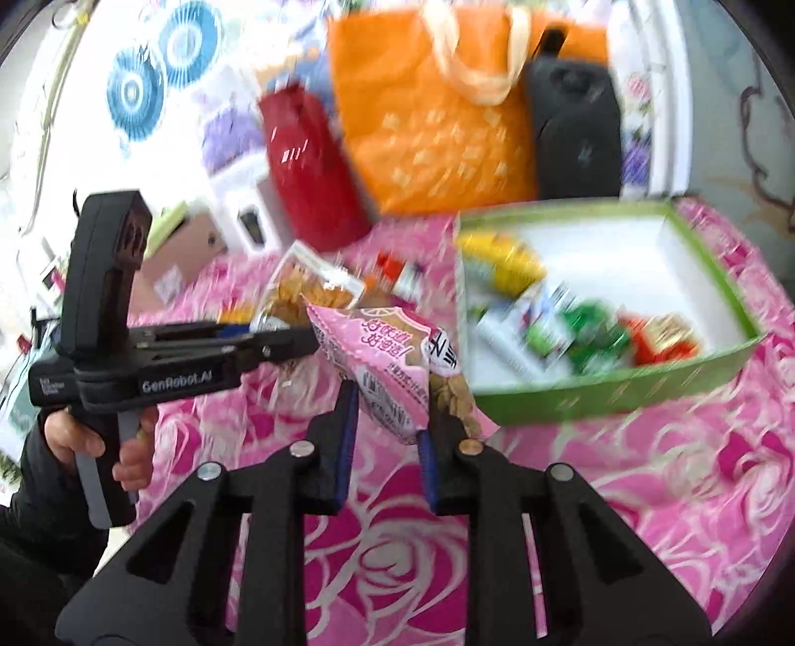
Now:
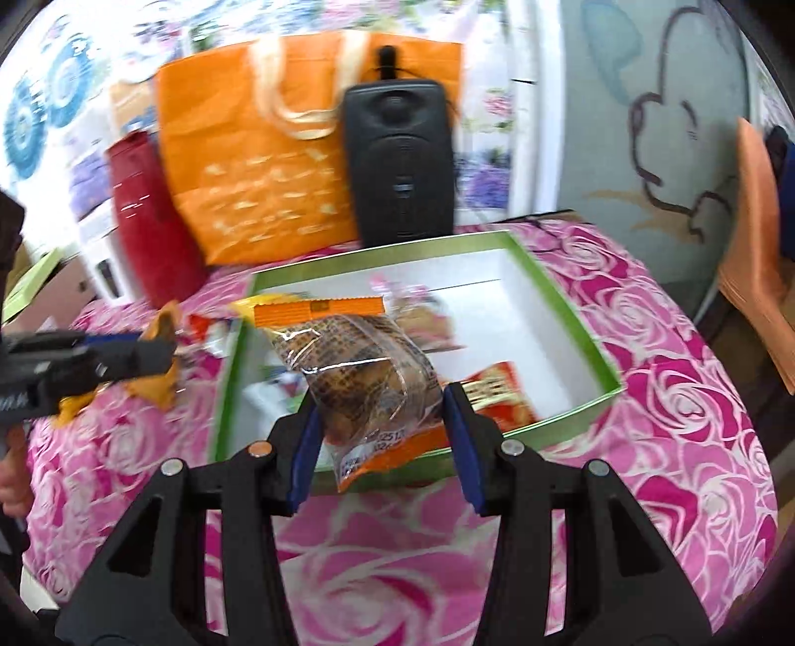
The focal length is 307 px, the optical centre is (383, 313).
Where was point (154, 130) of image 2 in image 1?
[310, 85]
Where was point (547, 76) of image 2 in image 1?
[674, 62]
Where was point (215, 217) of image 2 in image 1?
[392, 169]
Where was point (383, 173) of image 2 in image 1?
[567, 139]
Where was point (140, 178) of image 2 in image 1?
[301, 128]
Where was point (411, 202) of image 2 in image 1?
[588, 170]
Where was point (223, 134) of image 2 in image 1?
[400, 90]
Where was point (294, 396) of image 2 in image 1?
[528, 326]
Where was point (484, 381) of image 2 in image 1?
[674, 322]
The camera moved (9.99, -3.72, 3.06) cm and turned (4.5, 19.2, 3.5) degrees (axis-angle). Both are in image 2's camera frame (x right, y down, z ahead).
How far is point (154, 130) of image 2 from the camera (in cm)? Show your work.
Same point in image 1: (310, 85)
Lens distortion: too large to triangulate
Depth ≈ 33.7 cm
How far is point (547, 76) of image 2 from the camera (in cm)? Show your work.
Same point in image 1: (674, 62)
Lens distortion: too large to triangulate
Depth ≈ 30.3 cm
